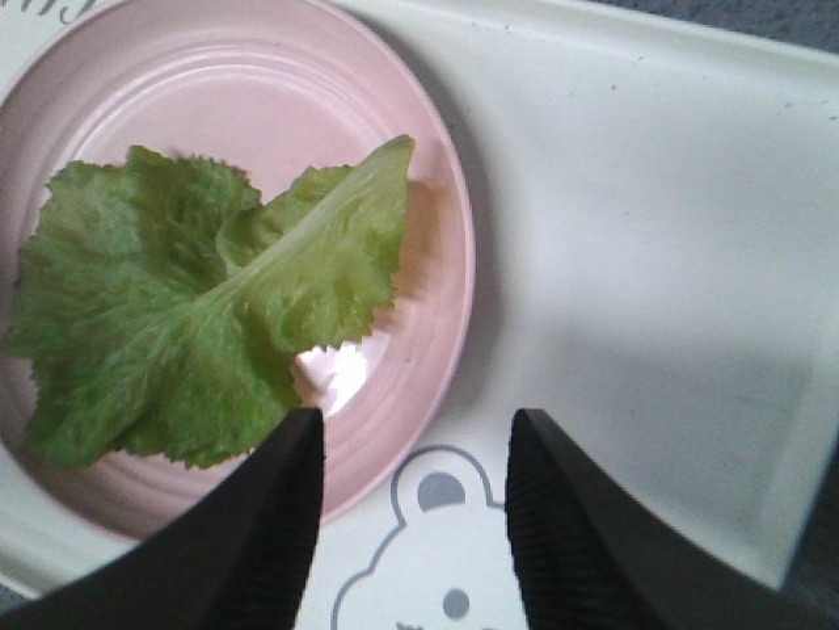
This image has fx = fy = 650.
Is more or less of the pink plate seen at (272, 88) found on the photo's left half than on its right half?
More
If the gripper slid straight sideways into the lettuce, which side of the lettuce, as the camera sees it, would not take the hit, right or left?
Left
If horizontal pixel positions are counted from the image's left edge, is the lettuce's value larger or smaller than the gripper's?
Smaller
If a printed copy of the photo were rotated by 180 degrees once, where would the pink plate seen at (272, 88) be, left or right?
Right
